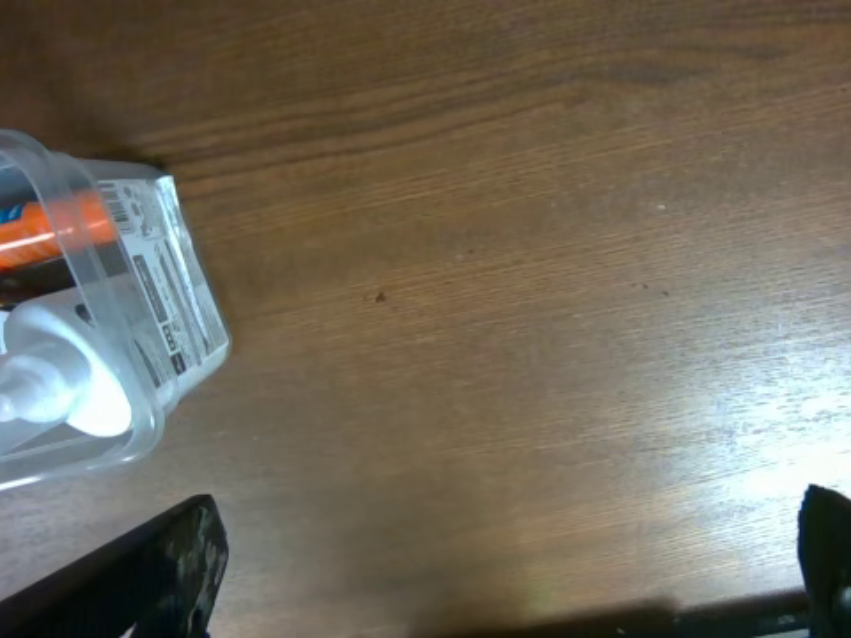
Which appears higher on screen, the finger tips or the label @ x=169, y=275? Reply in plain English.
In the camera image, the label @ x=169, y=275 appears higher than the finger tips.

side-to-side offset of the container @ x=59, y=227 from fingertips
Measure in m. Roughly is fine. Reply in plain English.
For the container @ x=59, y=227: 0.16 meters left.

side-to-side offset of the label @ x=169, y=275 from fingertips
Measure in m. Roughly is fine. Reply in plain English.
For the label @ x=169, y=275: 0.15 meters left.

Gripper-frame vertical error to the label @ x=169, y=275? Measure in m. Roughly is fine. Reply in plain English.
Go 0.02 meters down.

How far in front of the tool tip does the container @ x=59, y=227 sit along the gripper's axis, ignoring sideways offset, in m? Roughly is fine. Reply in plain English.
Roughly 0.13 meters ahead of the tips.

